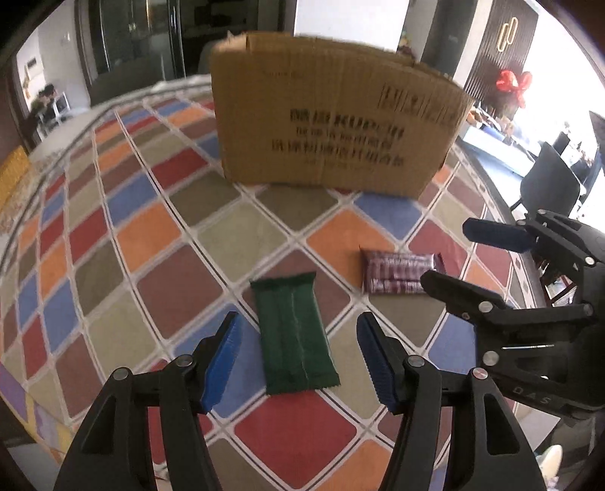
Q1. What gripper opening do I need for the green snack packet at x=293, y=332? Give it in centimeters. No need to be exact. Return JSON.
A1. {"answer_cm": 5}

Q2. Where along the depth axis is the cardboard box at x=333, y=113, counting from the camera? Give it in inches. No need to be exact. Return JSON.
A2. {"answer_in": 6}

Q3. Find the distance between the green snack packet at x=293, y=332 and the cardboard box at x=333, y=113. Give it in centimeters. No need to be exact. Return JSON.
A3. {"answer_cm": 18}

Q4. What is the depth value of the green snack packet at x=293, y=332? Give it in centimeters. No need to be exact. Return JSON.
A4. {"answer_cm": 16}

